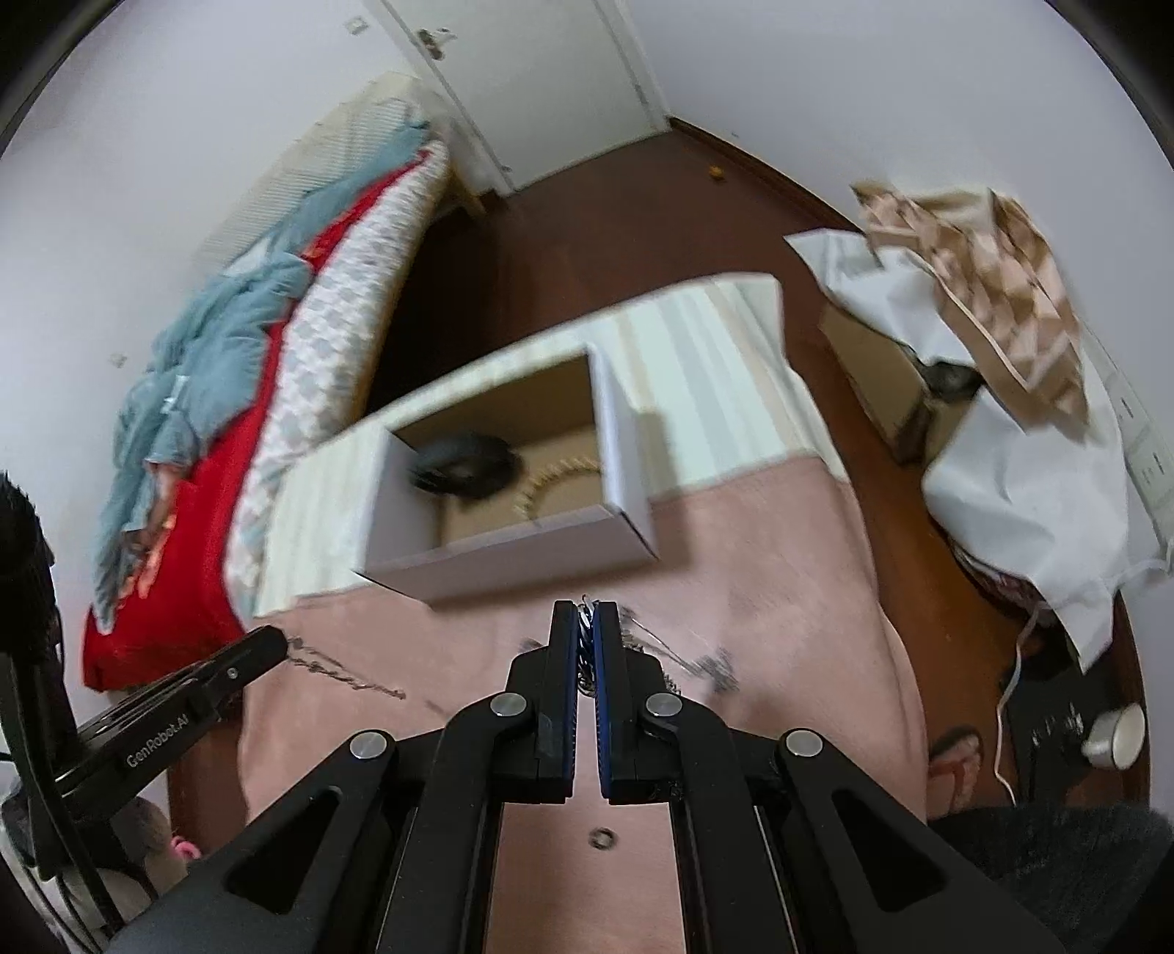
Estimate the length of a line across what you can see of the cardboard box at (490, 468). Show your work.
True span ≈ 13.8 cm
Edge pixels: (477, 393), (512, 587)
Span in the image = √((512 − 477)² + (587 − 393)²) = 197 px
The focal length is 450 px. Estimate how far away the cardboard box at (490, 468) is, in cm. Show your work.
Distance = focal length × true span ÷ span in the image = 450 × 13.8 ÷ 197 = 31.5 cm
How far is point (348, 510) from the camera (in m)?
0.419
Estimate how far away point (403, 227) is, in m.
1.002
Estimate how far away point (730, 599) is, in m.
0.242
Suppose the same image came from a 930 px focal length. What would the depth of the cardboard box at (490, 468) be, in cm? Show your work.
Distance = focal length × true span ÷ span in the image = 930 × 13.8 ÷ 197 = 65.1 cm
